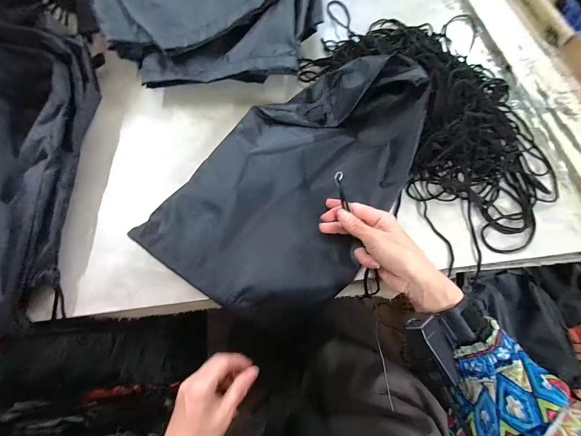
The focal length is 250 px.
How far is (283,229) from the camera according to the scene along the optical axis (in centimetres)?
34.8

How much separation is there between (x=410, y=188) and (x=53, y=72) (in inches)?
22.72

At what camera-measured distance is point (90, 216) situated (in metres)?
0.37

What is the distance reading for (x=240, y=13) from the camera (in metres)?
0.44

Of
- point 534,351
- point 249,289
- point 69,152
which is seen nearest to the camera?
point 249,289

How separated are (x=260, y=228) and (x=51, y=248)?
27.4 cm

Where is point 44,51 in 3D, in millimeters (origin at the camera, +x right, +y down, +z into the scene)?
(-381, -257, 385)

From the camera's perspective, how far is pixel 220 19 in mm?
436

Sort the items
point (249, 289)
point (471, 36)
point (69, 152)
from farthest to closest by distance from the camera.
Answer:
point (471, 36), point (69, 152), point (249, 289)

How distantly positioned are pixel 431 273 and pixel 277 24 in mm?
461

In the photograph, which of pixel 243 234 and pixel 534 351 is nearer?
pixel 243 234

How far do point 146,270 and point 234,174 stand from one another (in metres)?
0.18

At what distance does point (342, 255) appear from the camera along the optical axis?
1.122ft

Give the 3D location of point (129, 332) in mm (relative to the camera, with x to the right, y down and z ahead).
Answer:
(-426, 301, 657)

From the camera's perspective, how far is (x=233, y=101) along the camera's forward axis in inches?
17.52

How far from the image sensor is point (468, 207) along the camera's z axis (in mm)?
362

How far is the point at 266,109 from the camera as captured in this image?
0.41 meters

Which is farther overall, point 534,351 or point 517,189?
point 534,351

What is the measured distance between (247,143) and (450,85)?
31.4 centimetres

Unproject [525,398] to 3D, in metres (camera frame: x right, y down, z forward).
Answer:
(0.212, 0.163, 0.224)

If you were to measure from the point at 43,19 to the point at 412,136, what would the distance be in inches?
25.55

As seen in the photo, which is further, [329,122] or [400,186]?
[329,122]

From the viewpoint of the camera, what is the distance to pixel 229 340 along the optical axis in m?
0.47
